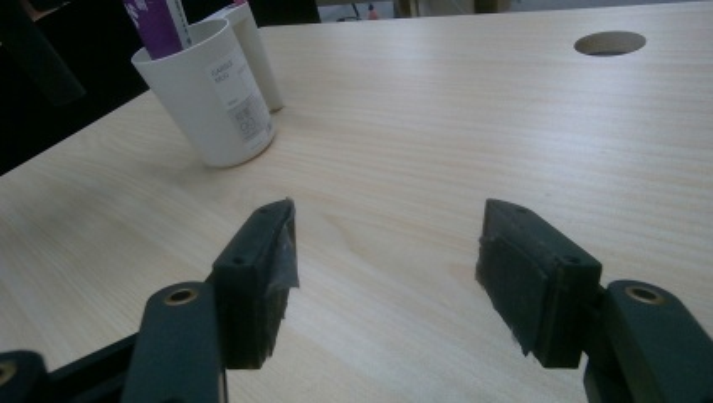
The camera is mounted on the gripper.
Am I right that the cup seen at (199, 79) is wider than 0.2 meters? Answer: no
